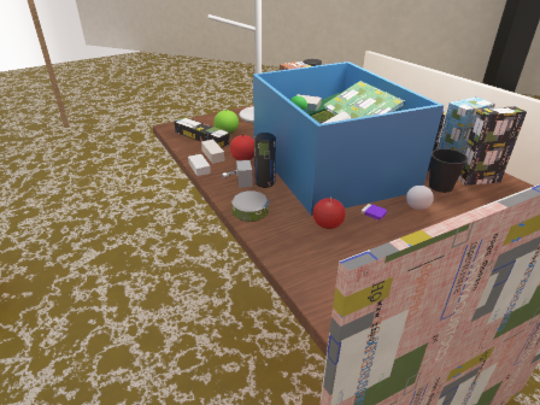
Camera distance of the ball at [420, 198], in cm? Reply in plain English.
The depth is 92.8 cm.
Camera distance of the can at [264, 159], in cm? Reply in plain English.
The depth is 99.3 cm.
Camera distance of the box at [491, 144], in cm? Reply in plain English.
The depth is 100.0 cm.
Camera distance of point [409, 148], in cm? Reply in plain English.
The depth is 94.2 cm.
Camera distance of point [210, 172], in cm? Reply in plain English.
The depth is 110.3 cm.
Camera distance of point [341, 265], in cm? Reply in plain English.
The depth is 52.6 cm.
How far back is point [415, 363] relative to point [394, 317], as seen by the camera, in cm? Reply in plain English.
Estimated 13.2 cm.
